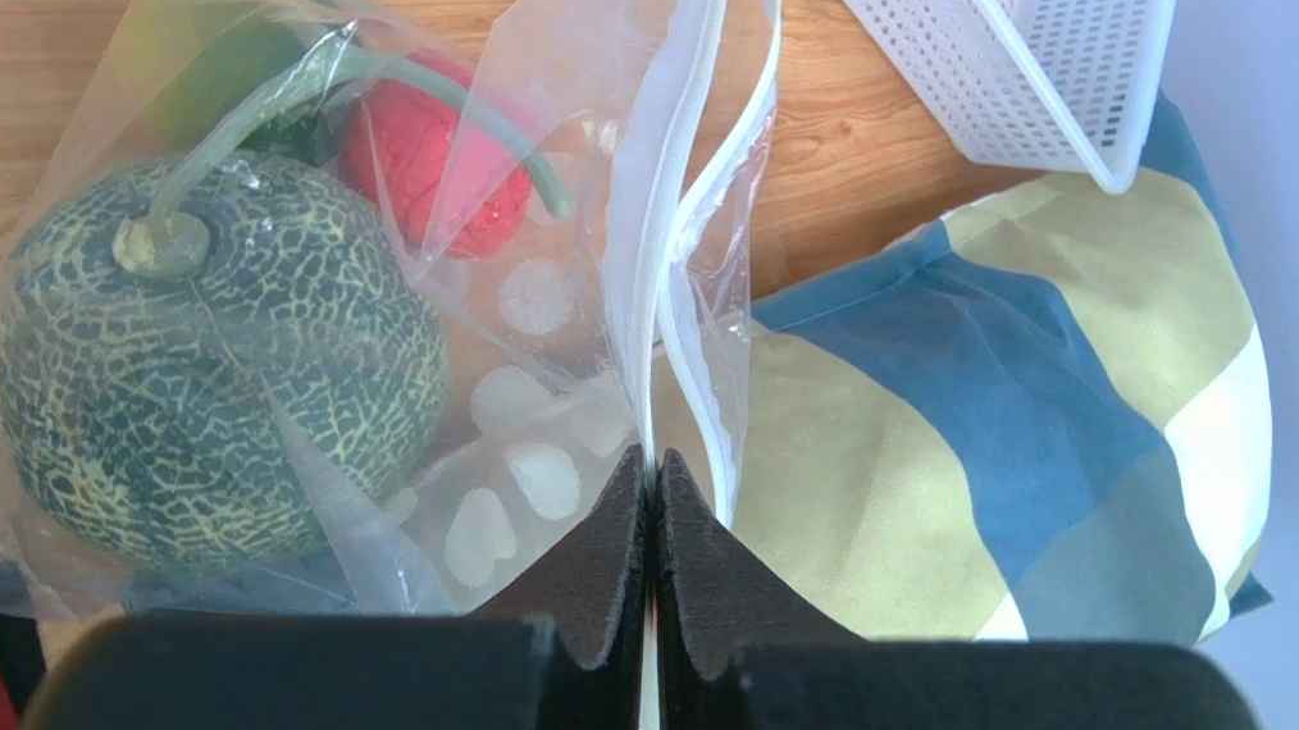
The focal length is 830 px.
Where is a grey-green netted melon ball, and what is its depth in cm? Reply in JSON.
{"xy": [141, 372], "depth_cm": 18.2}
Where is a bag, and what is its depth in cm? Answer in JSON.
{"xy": [374, 241], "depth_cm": 20.4}
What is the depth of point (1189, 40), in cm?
65.2
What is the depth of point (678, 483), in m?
0.125
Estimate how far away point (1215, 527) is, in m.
0.459
